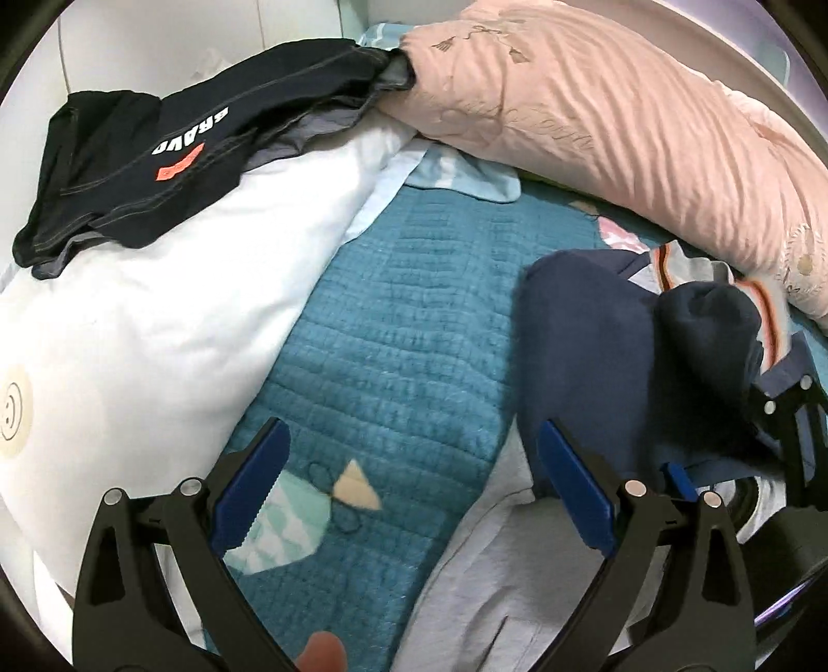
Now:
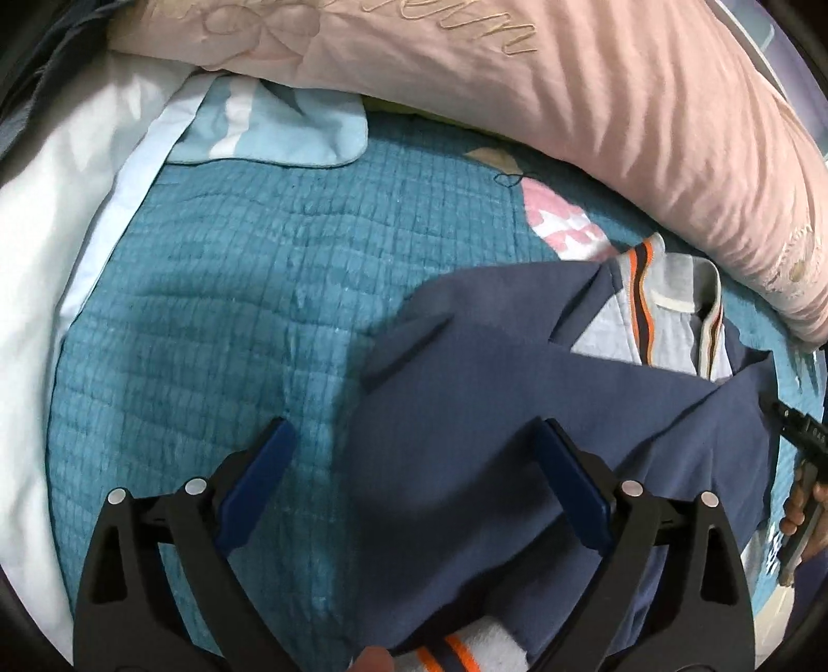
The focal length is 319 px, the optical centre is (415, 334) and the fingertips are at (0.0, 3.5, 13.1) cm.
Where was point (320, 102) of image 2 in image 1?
[493, 169]
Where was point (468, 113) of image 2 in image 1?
[569, 180]
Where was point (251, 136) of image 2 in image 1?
[457, 180]
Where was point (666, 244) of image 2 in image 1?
[685, 249]
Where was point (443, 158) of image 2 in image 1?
[557, 205]
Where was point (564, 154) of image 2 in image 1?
[618, 201]
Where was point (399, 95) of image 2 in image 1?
[536, 169]
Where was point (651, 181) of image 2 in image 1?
[666, 209]
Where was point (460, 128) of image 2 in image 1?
[565, 190]
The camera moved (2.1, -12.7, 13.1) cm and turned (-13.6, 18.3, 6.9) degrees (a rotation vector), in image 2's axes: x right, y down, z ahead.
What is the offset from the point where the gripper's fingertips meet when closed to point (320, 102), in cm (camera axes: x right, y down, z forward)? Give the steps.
Same point in image 1: (493, 169)
Lens distortion: too large to triangulate
Depth ≈ 14.6 cm
Right of the camera ≈ -5.6 cm
Down from the camera ≈ -13.7 cm
Offset = (right, down, depth) - fingertips = (-5.6, -13.7, 14.6) - (0.0, 3.5, 13.1) = (-5.6, -17.2, 1.5) cm
Between the fingers? no
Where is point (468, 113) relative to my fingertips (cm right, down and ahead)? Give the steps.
Same point in image 1: (569, 180)
Lens distortion: too large to triangulate
Depth ≈ 14.3 cm
Right of the camera ≈ 2.9 cm
Down from the camera ≈ -12.1 cm
Offset = (right, down, depth) - fingertips = (2.9, -12.1, 14.3) - (0.0, 3.5, 13.1) = (2.9, -15.6, 1.2) cm
Between the fingers? no
